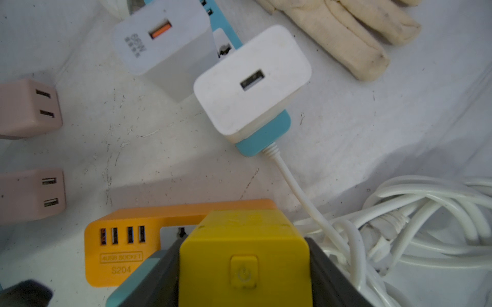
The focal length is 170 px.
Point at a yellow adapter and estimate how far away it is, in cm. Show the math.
Location: (245, 252)
Edges: (179, 258), (309, 258)
Apparent size = 309 - 179 = 130 px
True size ≈ 5.8 cm
Depth = focal length × true size / apparent size = 170 × 5.8 / 130 = 7.6 cm
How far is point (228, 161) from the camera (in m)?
0.170
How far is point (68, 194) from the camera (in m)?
0.170
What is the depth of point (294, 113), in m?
0.170
